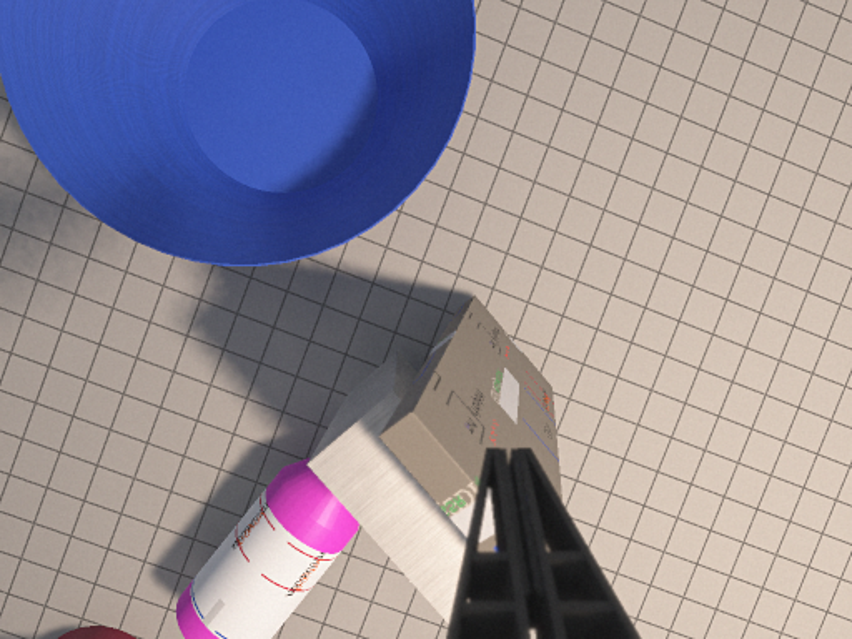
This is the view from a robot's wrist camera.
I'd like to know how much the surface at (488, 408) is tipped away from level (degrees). 72
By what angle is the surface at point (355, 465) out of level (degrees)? 0
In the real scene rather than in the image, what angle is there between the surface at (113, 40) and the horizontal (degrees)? 59
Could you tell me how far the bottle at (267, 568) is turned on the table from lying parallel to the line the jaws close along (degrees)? 51
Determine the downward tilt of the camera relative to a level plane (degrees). 87
